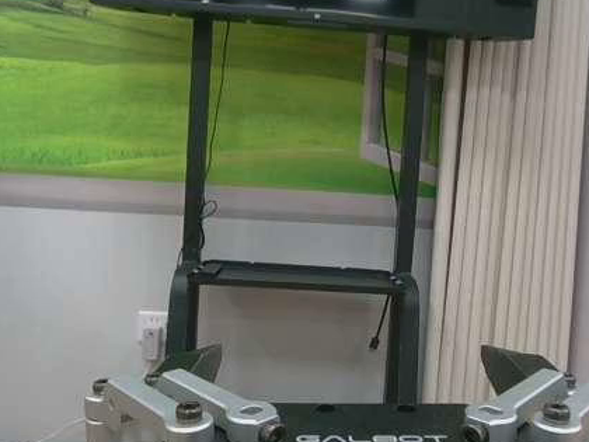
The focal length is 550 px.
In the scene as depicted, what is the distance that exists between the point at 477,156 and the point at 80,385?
1.17 metres

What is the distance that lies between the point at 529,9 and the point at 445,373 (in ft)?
2.90

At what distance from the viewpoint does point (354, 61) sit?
143.3 centimetres

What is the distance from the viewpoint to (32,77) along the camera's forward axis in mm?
1405

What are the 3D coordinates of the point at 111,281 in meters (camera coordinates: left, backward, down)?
(0.475, -1.454, 0.158)

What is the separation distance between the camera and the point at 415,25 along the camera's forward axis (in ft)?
3.91

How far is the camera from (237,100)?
1431 mm

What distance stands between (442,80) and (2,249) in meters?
1.21

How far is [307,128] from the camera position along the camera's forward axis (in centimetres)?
144.2

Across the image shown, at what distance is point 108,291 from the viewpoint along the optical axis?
1456 millimetres

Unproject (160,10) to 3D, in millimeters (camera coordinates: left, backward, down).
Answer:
(284, -1191, -449)

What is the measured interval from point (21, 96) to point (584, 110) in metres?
1.40

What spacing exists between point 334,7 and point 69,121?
0.72 meters

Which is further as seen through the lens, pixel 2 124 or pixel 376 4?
pixel 2 124

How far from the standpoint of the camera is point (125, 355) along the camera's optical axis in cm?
147.1

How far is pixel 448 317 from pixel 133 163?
888 millimetres

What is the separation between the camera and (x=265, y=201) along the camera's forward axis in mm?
1454

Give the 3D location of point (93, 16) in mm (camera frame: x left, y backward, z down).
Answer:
(498, -1395, -509)

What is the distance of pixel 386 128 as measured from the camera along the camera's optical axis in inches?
56.88

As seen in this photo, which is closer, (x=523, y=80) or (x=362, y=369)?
(x=523, y=80)

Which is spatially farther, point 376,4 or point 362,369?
point 362,369
